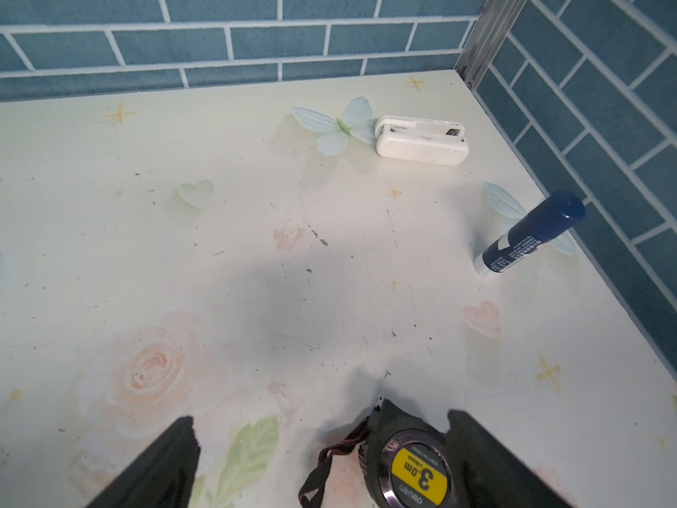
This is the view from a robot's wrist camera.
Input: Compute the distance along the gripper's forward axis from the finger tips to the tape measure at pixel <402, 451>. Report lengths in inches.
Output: 1.9 inches
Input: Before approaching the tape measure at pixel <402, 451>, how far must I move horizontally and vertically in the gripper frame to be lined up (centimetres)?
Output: 5.4 centimetres right and 9.1 centimetres down
